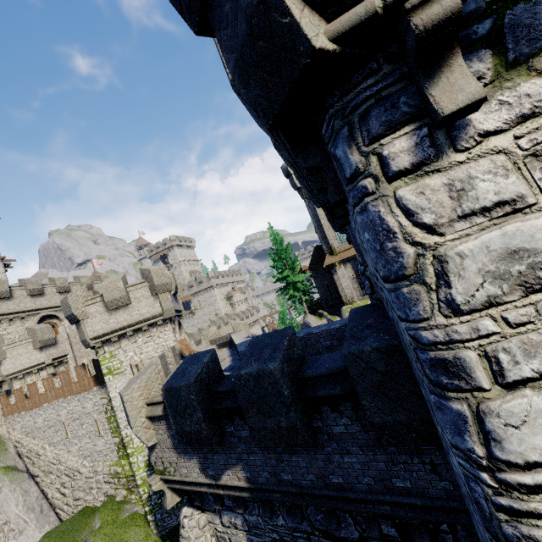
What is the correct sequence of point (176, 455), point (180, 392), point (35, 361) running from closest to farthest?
1. point (180, 392)
2. point (176, 455)
3. point (35, 361)

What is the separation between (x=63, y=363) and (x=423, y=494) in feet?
106

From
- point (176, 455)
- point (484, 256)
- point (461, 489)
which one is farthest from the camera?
point (176, 455)

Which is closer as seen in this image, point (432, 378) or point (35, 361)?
point (432, 378)

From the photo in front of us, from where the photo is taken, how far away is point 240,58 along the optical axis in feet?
8.25

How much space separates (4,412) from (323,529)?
102 feet

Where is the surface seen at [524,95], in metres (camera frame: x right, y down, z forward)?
(1.90, -1.32, 2.03)

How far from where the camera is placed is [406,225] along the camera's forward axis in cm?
233

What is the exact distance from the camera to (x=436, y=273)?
7.38 feet

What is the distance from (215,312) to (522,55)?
232ft

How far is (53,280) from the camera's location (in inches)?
1264

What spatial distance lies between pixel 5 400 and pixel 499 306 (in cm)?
3554

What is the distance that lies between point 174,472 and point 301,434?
5.75 m

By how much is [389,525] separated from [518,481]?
17.5 feet

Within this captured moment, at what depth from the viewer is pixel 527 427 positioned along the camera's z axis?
2088 mm

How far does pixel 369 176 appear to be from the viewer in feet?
8.04

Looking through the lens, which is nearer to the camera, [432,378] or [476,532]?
[432,378]

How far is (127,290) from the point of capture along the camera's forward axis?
1852 cm

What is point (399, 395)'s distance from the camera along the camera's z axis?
4355mm

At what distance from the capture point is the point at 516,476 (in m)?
2.14

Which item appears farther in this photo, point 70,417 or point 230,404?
point 70,417

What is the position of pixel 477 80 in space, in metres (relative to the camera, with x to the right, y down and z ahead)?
(1.61, -1.49, 2.12)

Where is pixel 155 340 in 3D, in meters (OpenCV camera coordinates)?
(-8.04, 4.80, 18.84)
